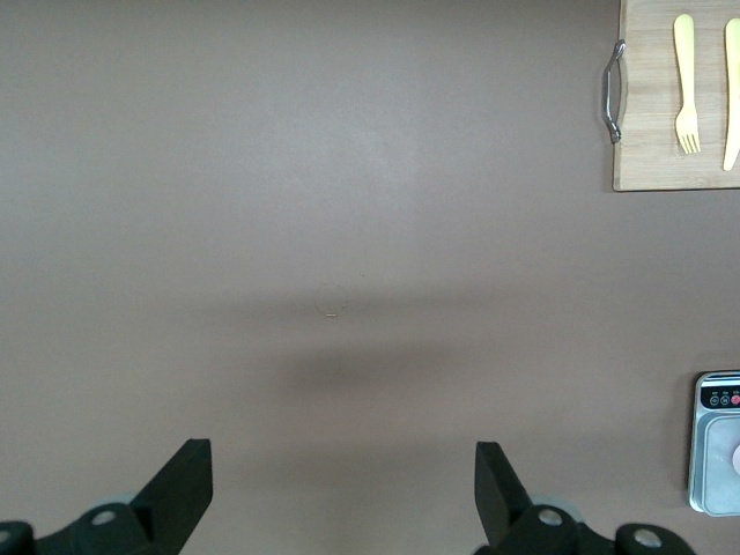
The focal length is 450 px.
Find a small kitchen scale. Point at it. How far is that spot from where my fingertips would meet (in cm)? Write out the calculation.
Where the fingertips would meet: pixel (345, 452), depth ≈ 16.4 cm
Small kitchen scale: pixel (715, 438), depth ≈ 59.5 cm
Forward = object depth - fingertip depth = 59.5 - 16.4 = 43.1 cm
Right of the fingertips ≈ 46.8 cm
Down from the fingertips ≈ 14.7 cm
Straight-line distance = sqrt(forward^2 + right^2 + down^2) = sqrt(43.1^2 + 46.8^2 + 14.7^2) = 65.3 cm
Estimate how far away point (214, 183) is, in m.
0.550
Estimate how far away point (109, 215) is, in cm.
55.2
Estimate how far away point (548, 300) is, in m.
0.588
